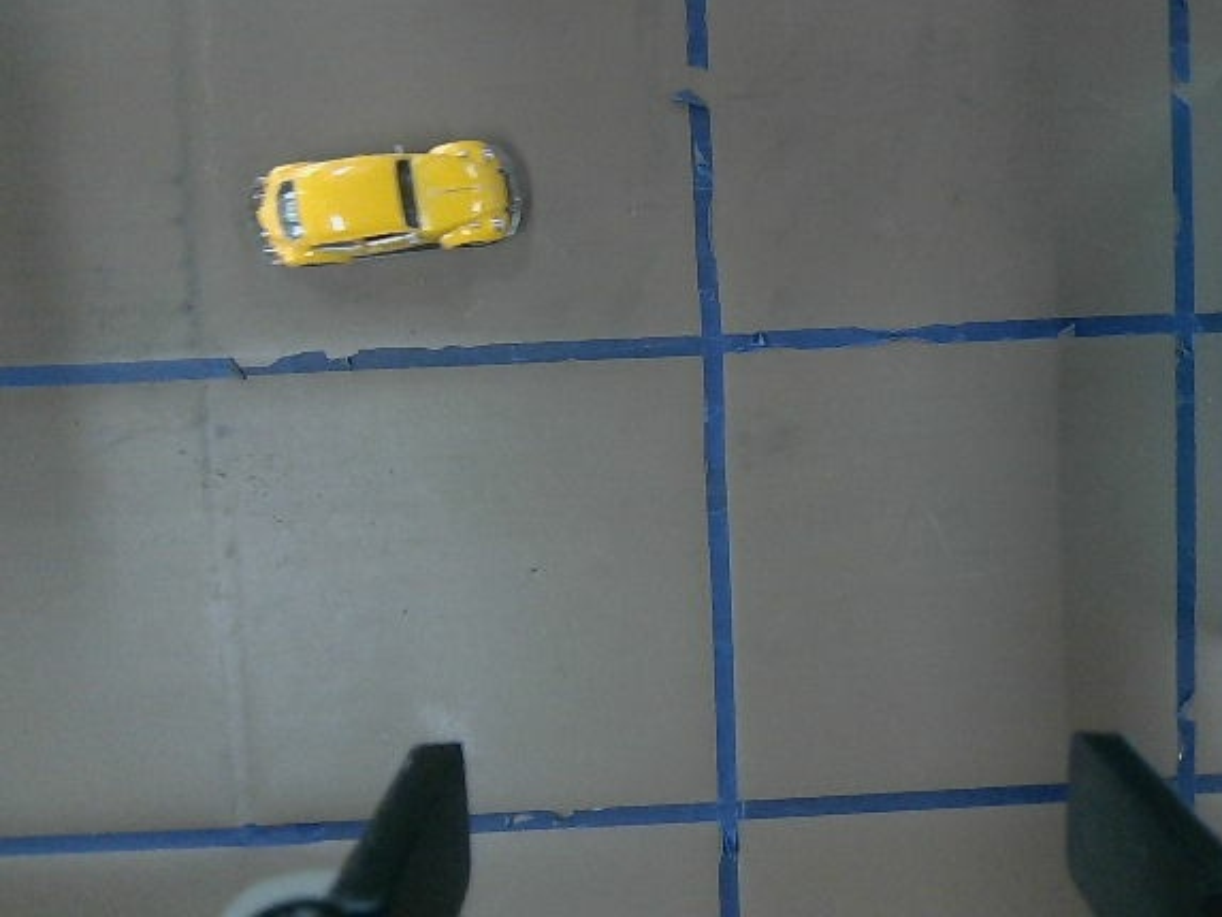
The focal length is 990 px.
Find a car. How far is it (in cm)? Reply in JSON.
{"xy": [380, 203], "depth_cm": 46.0}
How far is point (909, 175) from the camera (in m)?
0.486
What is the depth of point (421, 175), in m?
0.462
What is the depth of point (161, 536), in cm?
49.2
